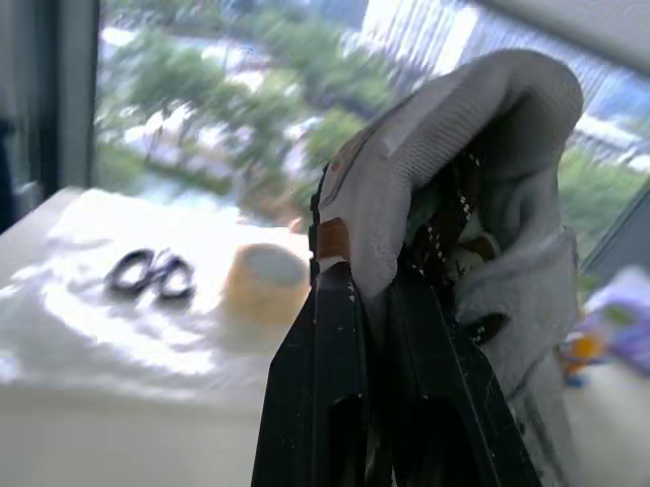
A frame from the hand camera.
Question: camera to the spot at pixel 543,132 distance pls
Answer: It's roughly 3.4 in from the lens.

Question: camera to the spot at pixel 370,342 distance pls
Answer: It's roughly 3.0 in from the lens.

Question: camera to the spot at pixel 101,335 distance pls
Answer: It's roughly 13.7 in from the lens.

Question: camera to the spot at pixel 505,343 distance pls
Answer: It's roughly 3.1 in from the lens.

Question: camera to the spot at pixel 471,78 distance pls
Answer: It's roughly 3.1 in from the lens.

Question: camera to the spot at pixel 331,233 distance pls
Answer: It's roughly 3.6 in from the lens.

